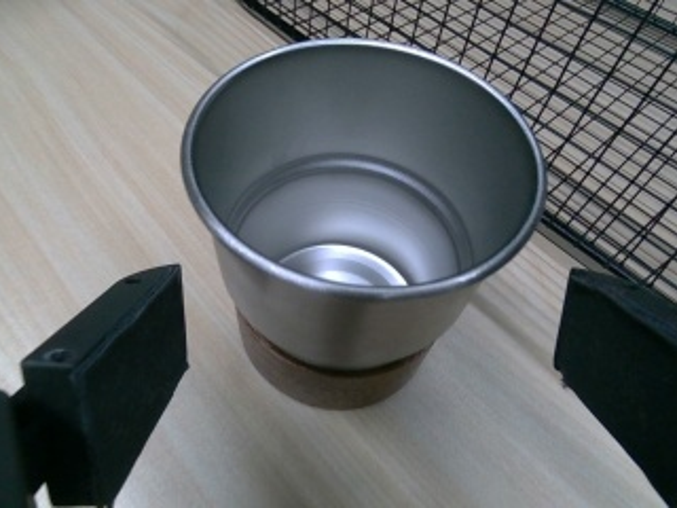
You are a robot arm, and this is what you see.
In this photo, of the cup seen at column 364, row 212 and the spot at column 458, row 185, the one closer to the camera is the spot at column 458, row 185.
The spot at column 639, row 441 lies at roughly 7.3 cm from the camera.
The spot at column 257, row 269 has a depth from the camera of 8.0 cm.
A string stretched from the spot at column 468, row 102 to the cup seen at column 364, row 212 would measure 5.8 cm.
